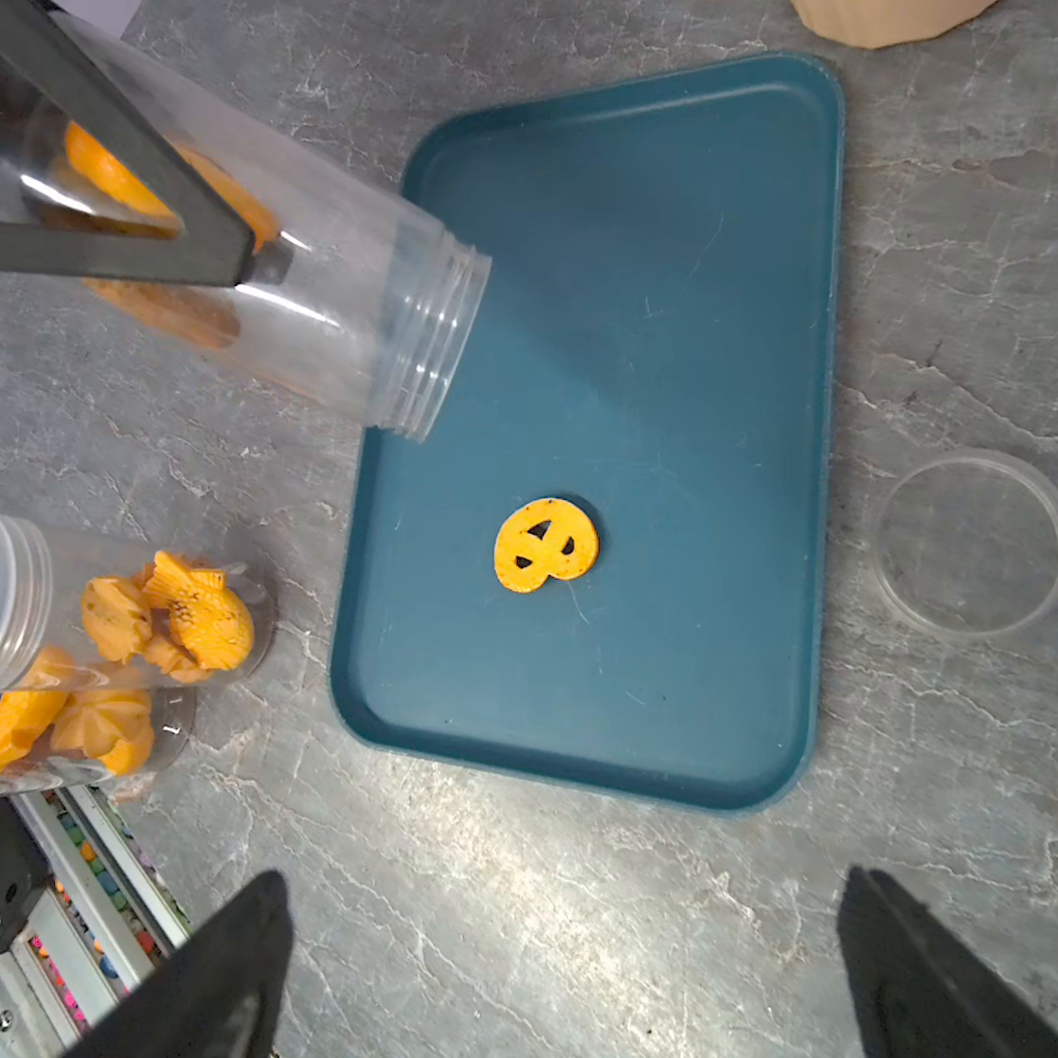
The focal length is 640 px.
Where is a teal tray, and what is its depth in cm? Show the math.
Position in the image: (650, 202)
Opposite edges: (569, 783), (602, 88)
Span in pixels = √((602 − 569)² + (783 − 88)²) = 696 px
Real span ≈ 30.9 cm
Depth = focal length × real span ÷ span in pixels = 640 × 30.9 ÷ 696 = 28.4 cm
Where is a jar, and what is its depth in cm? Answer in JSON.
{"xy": [31, 597], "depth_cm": 23.6}
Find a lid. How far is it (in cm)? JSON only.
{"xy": [972, 541], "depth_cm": 24.0}
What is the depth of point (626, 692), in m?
0.27
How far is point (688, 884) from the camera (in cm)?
25.2
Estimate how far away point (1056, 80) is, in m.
0.26
